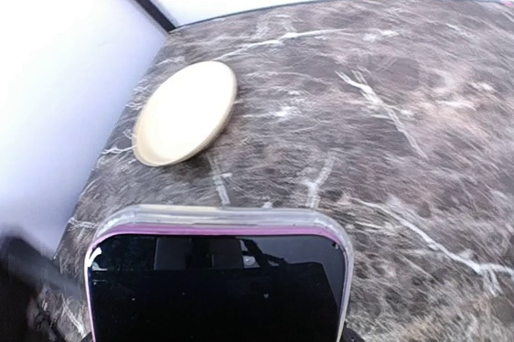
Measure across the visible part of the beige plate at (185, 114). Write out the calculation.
Actual span ≈ 20.2 cm
Edge pixels: (139, 160), (230, 69)
Apparent span = √((230 − 139)² + (160 − 69)²) = 129 px
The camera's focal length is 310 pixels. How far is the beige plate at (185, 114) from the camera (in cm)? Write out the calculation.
Depth = focal length × actual span ÷ apparent span = 310 × 20.2 ÷ 129 = 48.5 cm
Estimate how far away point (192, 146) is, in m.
0.46
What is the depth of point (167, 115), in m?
0.53
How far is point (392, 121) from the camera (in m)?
0.31
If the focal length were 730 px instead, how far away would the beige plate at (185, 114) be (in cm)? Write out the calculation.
Depth = focal length × actual span ÷ apparent span = 730 × 20.2 ÷ 129 = 114.3 cm
